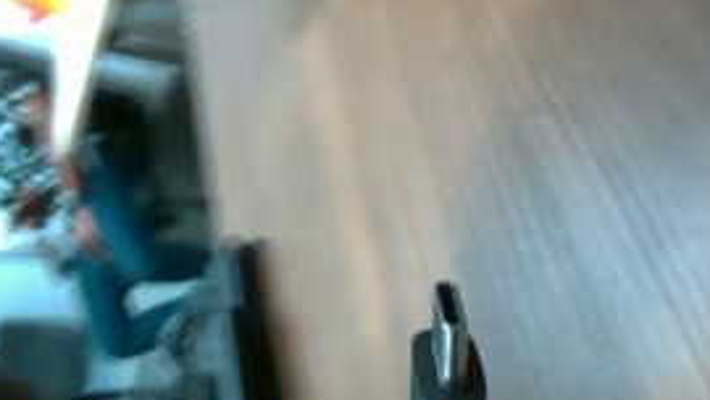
1. How much distance separates the camera from point (203, 88), in meters?
Estimated at 0.616 meters.
2. How much distance separates the camera from point (111, 35), in meters?
Estimated at 1.954 meters.
3. How much distance separates the camera from point (182, 156), in meters?
Estimated at 2.328 meters.
4. How much distance separates the camera from point (700, 343), in meters?
Estimated at 0.188 meters.
5. How much distance separates the camera from point (524, 303), in meters?
Estimated at 0.249 meters.
6. How much distance separates the camera from point (169, 122), in meters?
Estimated at 2.300 meters.
